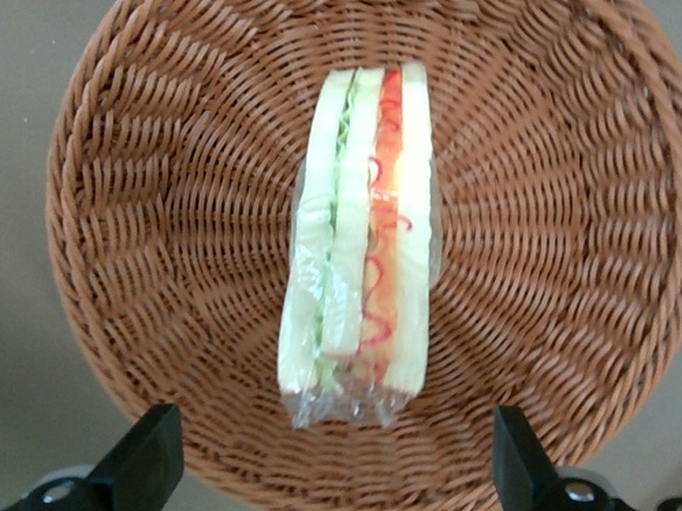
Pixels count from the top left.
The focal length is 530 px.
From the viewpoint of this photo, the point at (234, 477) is 26.6 centimeters away.
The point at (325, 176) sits 20.5 centimeters from the camera.
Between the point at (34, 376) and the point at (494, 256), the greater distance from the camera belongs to the point at (34, 376).
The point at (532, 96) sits 25.2 centimeters from the camera.
